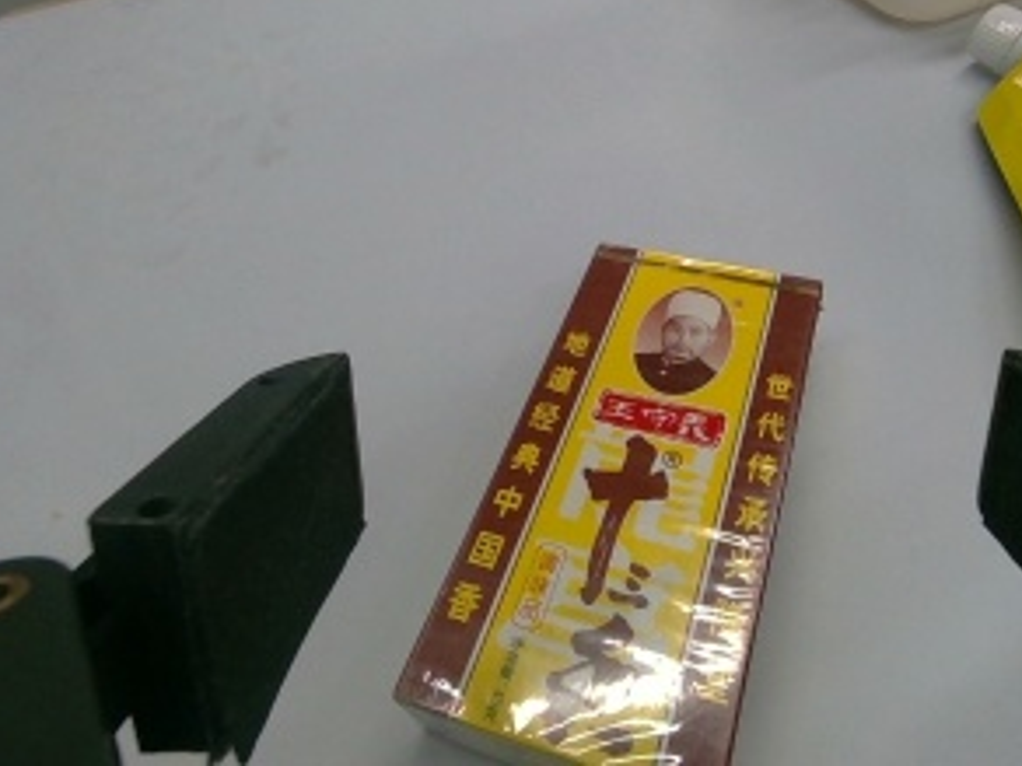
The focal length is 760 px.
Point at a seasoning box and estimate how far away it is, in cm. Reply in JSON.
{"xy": [586, 641], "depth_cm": 13.6}
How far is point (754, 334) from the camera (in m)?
0.179
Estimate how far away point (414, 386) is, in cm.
20.6
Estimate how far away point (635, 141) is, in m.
0.267
